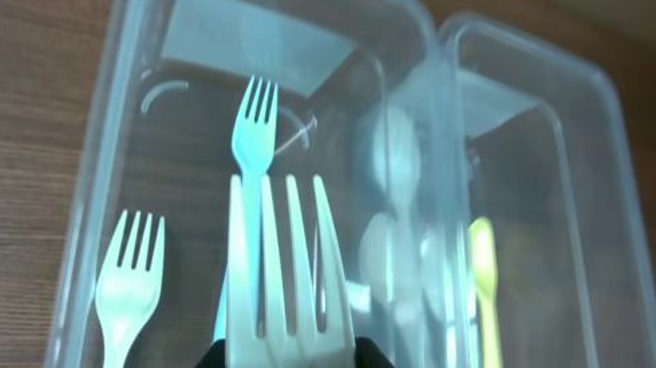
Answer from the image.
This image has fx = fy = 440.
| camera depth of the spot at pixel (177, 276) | 21 centimeters. |
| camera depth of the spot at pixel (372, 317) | 25 centimeters. |
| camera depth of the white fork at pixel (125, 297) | 19 centimeters. |
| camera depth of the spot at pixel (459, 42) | 23 centimeters. |
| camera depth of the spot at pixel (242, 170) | 24 centimeters. |
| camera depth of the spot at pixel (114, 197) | 21 centimeters. |
